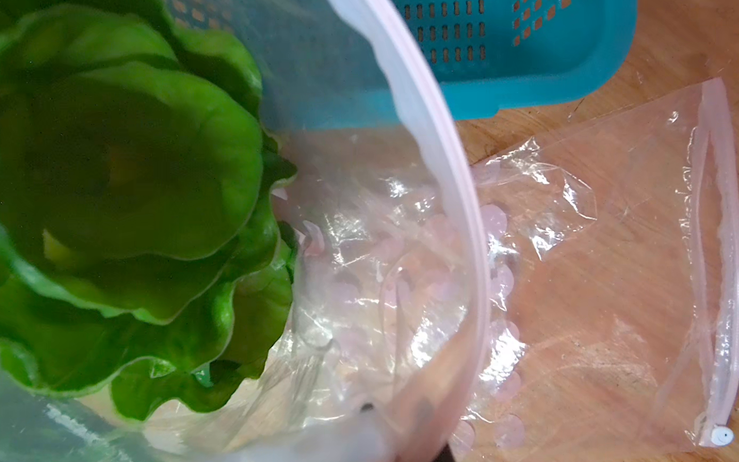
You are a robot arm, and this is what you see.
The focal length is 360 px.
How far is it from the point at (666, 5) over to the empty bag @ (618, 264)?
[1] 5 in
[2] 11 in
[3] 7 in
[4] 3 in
[3] 7 in
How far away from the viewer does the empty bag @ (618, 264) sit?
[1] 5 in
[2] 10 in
[2] 10 in
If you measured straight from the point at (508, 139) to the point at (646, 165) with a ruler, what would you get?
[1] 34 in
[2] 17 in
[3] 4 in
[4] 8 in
[3] 4 in
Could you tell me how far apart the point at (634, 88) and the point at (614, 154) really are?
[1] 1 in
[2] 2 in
[2] 2 in
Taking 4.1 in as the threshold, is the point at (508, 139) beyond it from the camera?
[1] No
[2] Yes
[2] Yes
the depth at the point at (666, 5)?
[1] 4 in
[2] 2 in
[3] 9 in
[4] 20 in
[3] 9 in
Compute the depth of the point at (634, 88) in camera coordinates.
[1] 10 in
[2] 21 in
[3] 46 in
[1] 10 in
